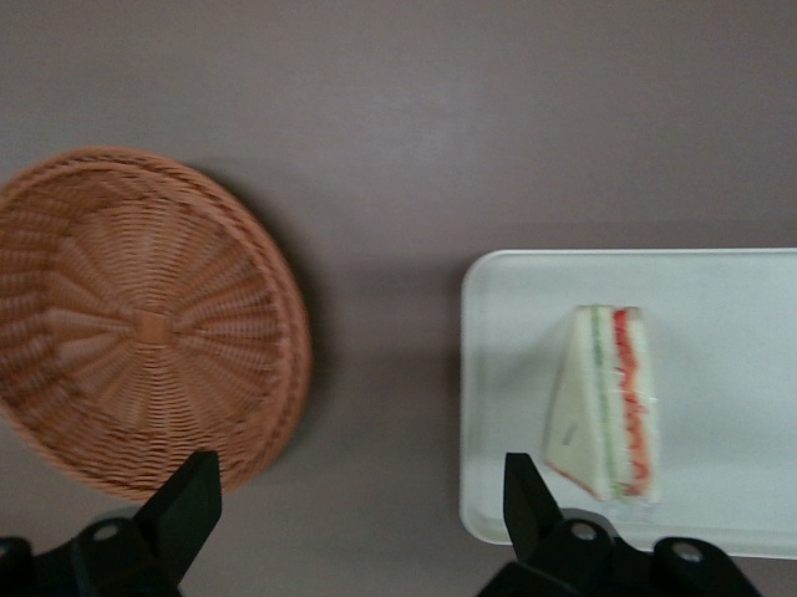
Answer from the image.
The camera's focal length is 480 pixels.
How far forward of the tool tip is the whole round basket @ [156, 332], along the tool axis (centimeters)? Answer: 25.8 cm
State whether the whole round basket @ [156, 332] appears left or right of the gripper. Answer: left
